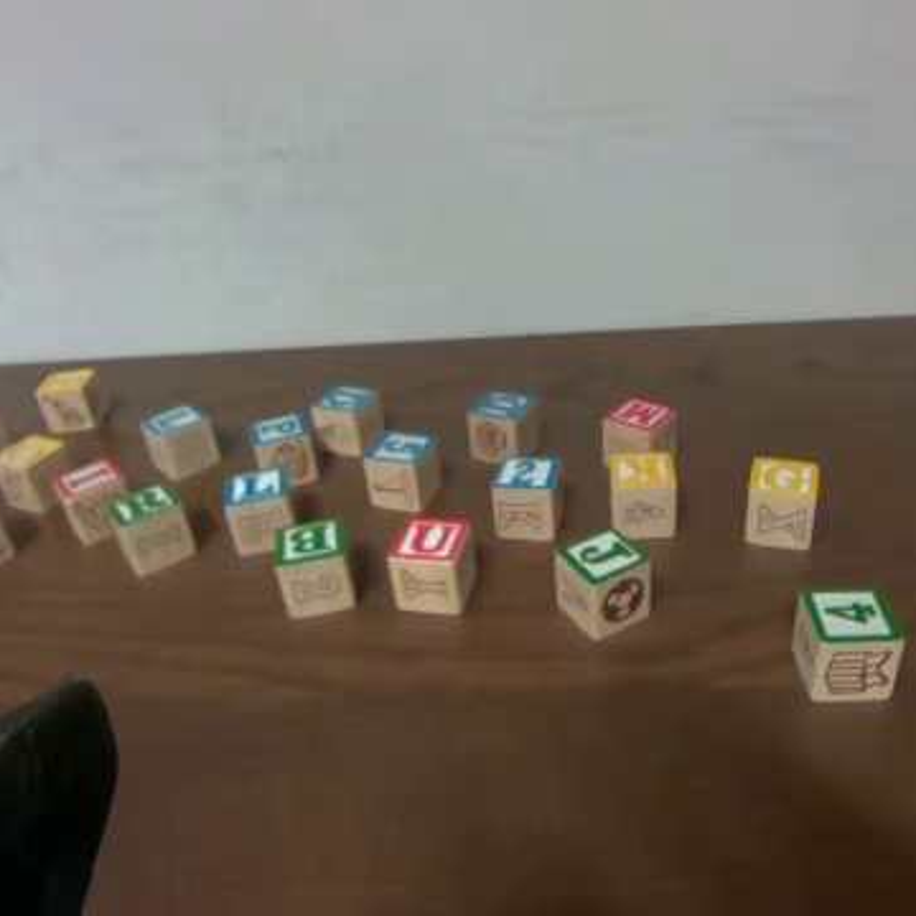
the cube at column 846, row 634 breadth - 4 centimetres.
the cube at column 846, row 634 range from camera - 30 centimetres.
